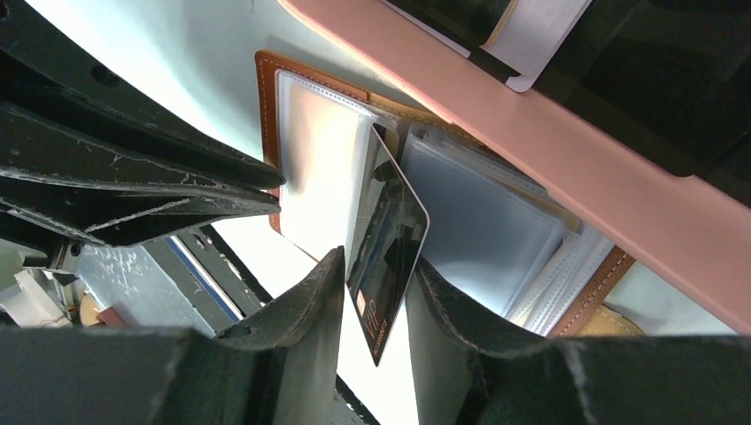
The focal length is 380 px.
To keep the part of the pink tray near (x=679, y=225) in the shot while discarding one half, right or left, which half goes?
Left.

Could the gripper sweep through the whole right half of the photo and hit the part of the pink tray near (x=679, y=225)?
Yes.

